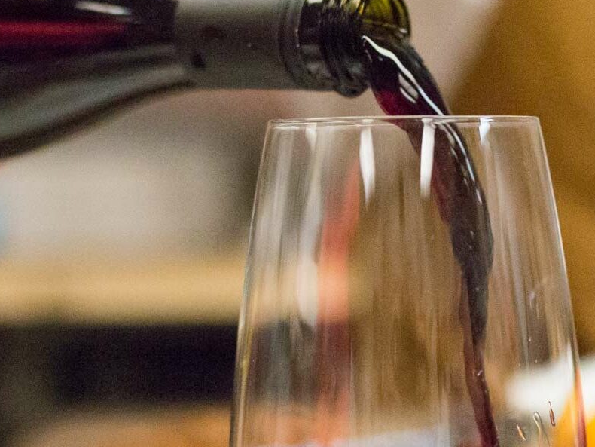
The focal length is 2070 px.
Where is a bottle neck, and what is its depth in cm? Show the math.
Location: (281, 31)
Edges: (175, 38), (407, 24)
Size in pixels = √((407 - 175)² + (38 - 24)²) = 232 px
Physical size ≈ 6.6 cm
Depth = focal length · physical size / size in pixels = 2070 · 6.6 / 232 = 58.9 cm
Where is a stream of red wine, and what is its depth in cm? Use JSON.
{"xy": [459, 218], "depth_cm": 52.3}
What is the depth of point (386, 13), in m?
0.575
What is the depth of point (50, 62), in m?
0.721
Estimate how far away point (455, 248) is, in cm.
52.3
